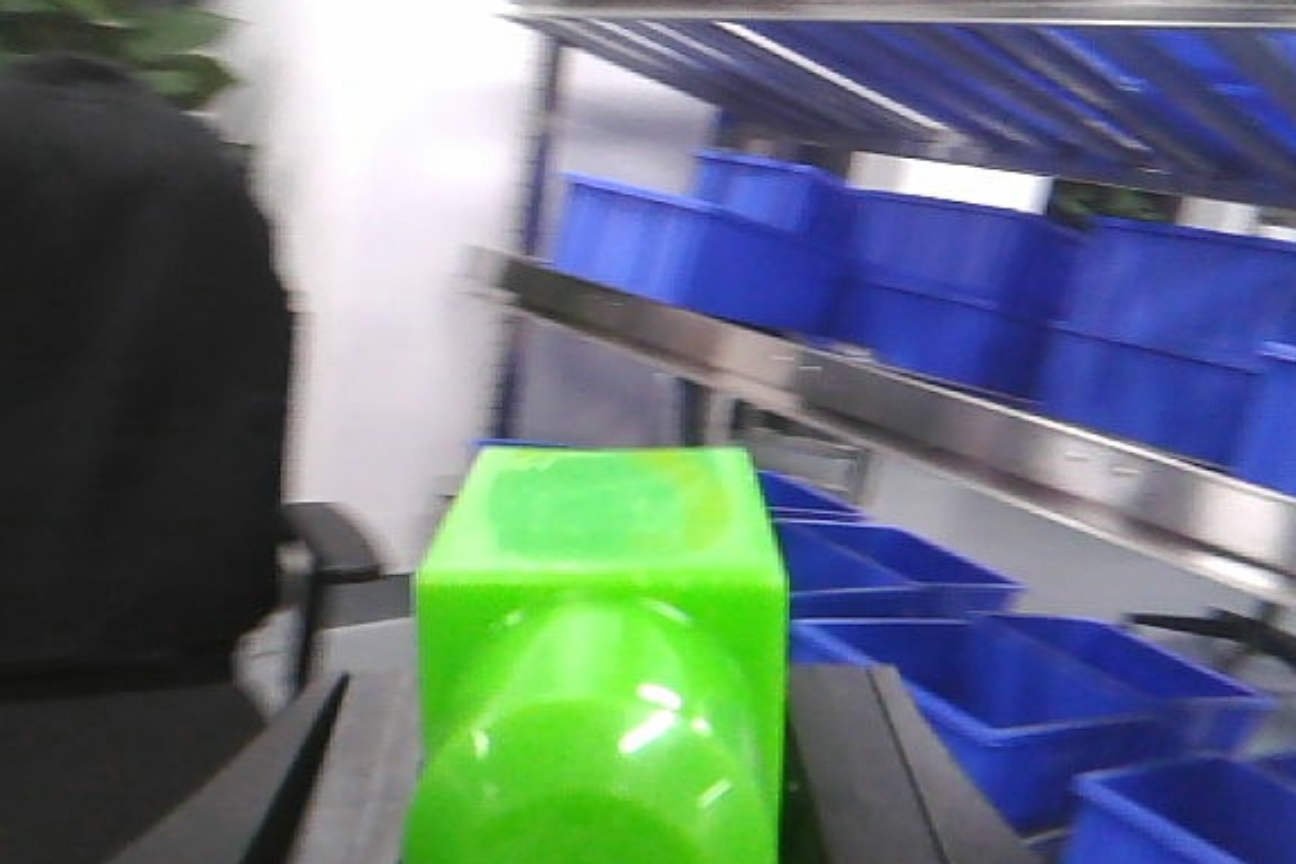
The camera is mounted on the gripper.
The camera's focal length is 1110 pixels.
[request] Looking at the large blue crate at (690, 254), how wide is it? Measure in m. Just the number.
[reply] 0.16
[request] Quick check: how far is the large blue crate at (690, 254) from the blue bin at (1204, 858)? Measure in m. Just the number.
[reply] 1.05
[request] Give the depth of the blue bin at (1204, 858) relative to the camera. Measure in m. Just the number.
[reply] 1.23
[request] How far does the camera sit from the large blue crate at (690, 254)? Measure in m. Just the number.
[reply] 1.77
